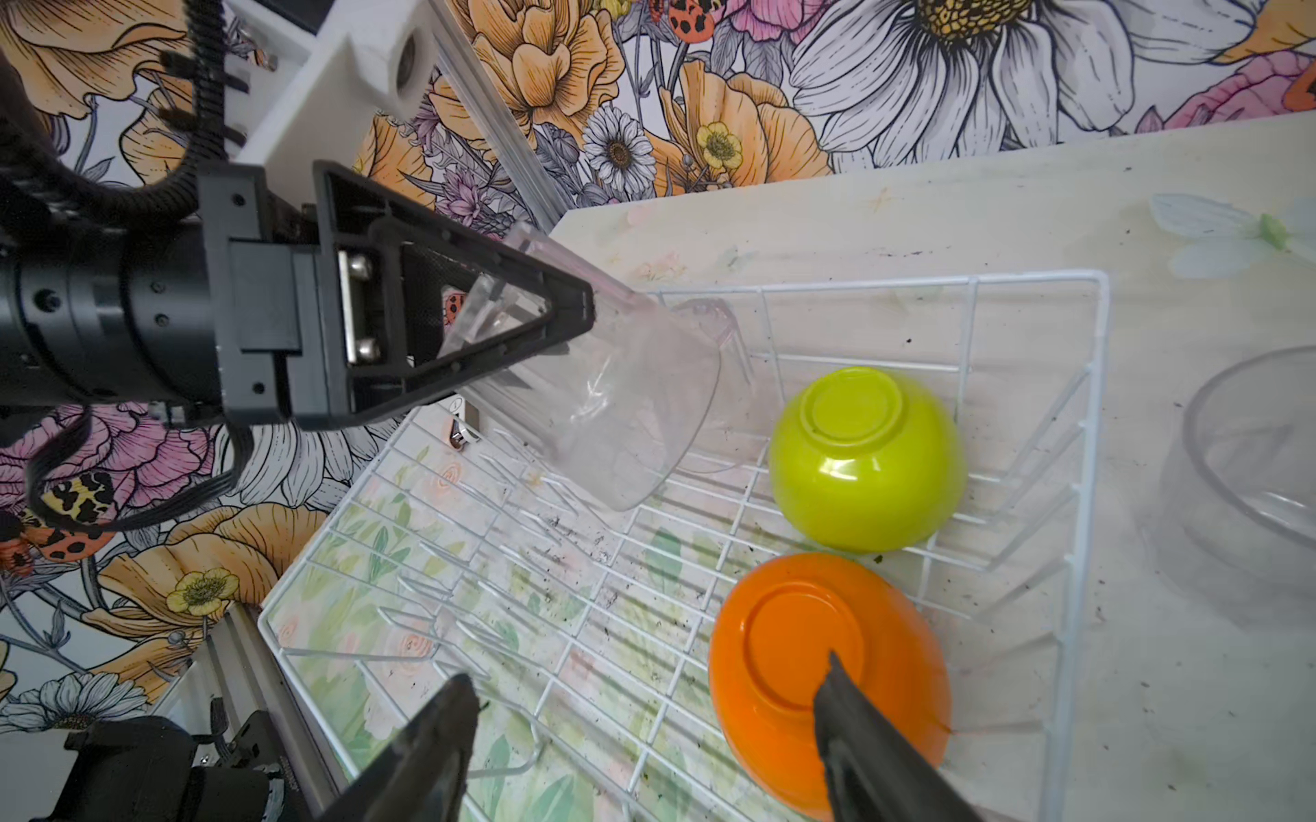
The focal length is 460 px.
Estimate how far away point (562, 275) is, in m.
0.15
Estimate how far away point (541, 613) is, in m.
0.37
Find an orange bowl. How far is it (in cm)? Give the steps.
Position in the image: (806, 606)
Edges: (722, 729), (927, 626)
Apparent size = √((927 - 722)² + (729 - 626)²) = 229 px
True size ≈ 10.6 cm
Depth = focal length · true size / apparent size = 460 · 10.6 / 229 = 21.3 cm
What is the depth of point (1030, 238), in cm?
35.6
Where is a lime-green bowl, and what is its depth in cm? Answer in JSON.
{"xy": [866, 455], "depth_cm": 23.8}
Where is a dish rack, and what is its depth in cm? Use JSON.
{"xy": [463, 566], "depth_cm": 43.3}
